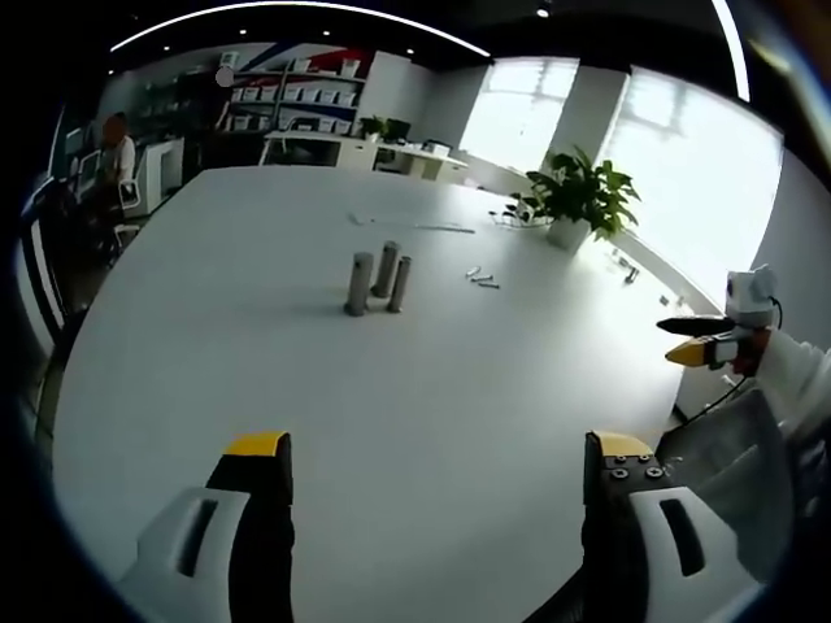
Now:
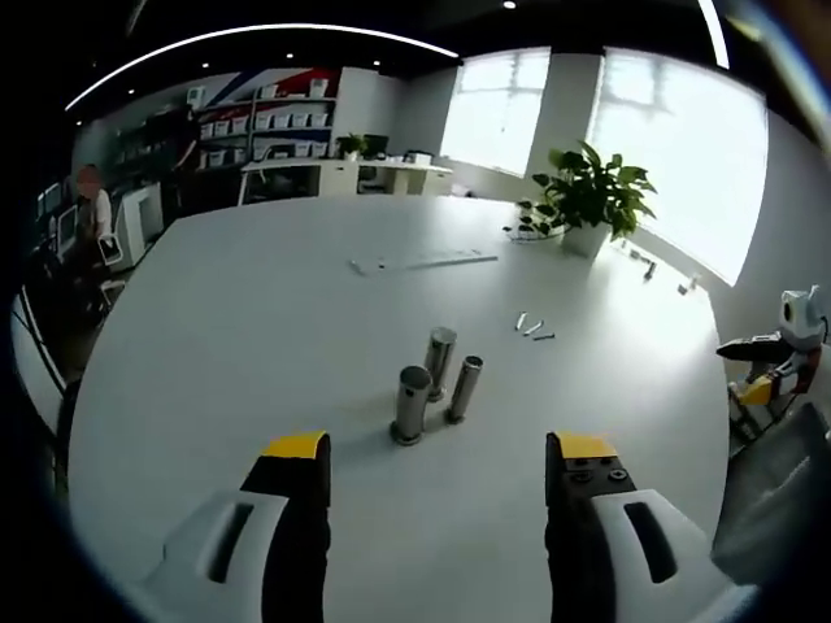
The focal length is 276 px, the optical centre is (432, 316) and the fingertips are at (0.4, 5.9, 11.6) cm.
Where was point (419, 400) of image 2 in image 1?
[364, 276]
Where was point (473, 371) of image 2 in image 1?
[404, 265]
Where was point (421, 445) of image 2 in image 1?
[364, 318]
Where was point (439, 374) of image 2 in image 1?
[387, 276]
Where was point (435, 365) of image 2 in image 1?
[384, 266]
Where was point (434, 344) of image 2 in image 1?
[385, 249]
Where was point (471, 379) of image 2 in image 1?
[404, 271]
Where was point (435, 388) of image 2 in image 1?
[382, 287]
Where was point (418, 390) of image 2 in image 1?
[364, 264]
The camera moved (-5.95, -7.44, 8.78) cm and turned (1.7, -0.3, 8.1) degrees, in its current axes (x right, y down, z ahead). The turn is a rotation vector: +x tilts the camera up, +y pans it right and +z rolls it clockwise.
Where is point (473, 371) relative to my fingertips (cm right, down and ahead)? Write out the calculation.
Match in image 1: (404, 265)
Lens distortion: small
Corrected for the turn = (404, 265) rotated by (-1.7, 0.3, -8.1) degrees = (399, 278)
Disparity in y = 278 - 371 = -93 px
Pixels from centre = 278 - 316 = -38 px
Depth = (focal length * move down - pixels from centre * move ahead) / disparity = (276 * (-7.44) - (-38) * 8.78) / (-93) = (-2053.44 - (-333.64)) / (-93) = -1719.8 / (-93) = 18.5 cm
Right of the camera = (x - centre x) * depth / focal length = (473 - 432) * 18.5 / 276 = 2.7 cm
Down from the camera = (y - centre y) * depth / focal length = (371 - 316) * 18.5 / 276 = 3.7 cm
From the fingertips = (right, down, depth) - fingertips = (2.7, 3.7, 18.5) - (0.4, 5.9, 11.6) = (2.3, -2.2, 6.9) cm
Between the fingers? no
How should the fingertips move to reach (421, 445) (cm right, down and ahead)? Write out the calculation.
Match in image 1: (364, 318)
Lens distortion: too large to triangulate
Estimated depth: about 18.8 cm
Right of the camera: about -0.8 cm
Down from the camera: about 9.6 cm
From the fingertips = (right, down, depth) - fingertips = (-0.8, 9.6, 18.8) - (0.4, 5.9, 11.6) = (-1.2, 3.7, 7.2) cm
Between the fingers? no
